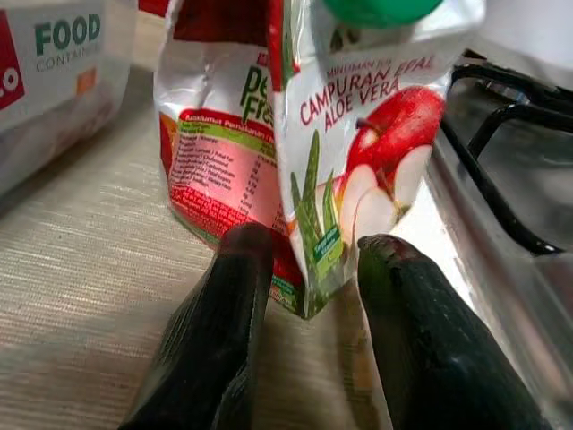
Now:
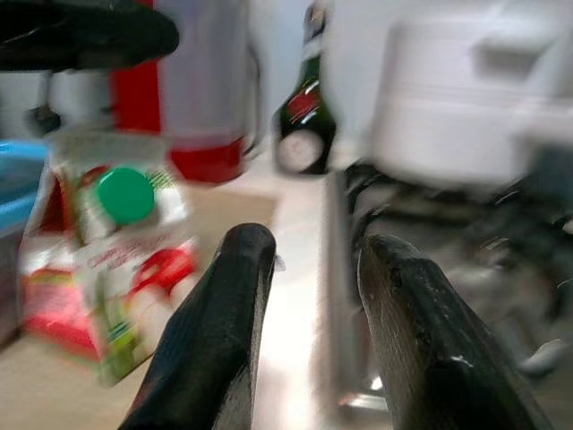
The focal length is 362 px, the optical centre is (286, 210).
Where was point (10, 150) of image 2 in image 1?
out of view
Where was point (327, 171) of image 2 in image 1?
hidden
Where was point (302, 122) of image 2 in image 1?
out of view
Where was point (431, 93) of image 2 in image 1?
out of view
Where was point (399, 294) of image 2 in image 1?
on the gripper
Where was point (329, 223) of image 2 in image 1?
hidden
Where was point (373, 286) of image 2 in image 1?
on the gripper
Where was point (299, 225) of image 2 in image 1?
hidden
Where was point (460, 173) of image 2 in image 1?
out of view
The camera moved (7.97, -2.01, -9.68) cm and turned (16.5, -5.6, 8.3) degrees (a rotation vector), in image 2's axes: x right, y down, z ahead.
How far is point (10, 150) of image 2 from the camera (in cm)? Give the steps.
In image 1: out of view, so can't triangulate
Estimated depth ≈ 28.1 cm
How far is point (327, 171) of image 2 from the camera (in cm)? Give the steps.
In image 1: hidden, so can't triangulate
Estimated depth ≈ 58.7 cm
